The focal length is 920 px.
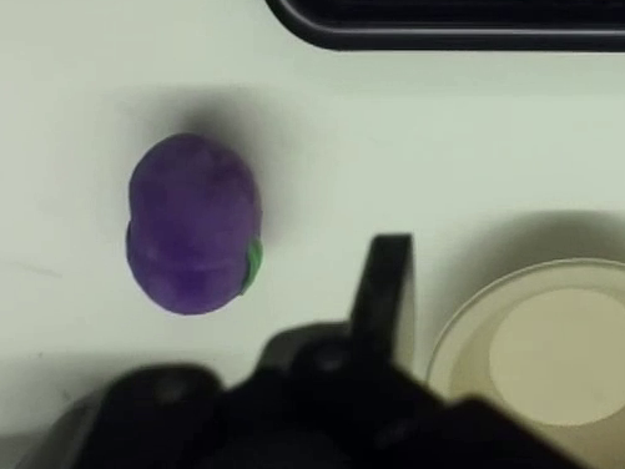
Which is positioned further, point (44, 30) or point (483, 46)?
point (44, 30)

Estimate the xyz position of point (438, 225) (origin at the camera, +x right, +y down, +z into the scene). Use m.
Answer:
(0.066, -0.005, 0.476)

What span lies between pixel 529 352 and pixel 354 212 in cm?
12.4

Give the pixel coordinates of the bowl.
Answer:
(571, 357)

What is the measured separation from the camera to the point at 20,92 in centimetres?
48.0

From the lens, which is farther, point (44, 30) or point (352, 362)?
point (44, 30)

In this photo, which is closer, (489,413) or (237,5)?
(489,413)

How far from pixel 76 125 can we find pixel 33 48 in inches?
1.67

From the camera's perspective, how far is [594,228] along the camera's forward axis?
0.46 meters

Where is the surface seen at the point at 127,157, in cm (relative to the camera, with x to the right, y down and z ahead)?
(-9.1, -4.0, 48.6)

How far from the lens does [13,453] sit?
584mm

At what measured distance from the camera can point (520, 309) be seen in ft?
1.60

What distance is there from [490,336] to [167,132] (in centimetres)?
19.9

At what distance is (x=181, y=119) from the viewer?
47.2 centimetres

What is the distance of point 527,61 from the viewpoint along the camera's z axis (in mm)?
430

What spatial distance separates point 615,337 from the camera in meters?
0.48

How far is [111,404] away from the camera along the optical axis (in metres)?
0.11
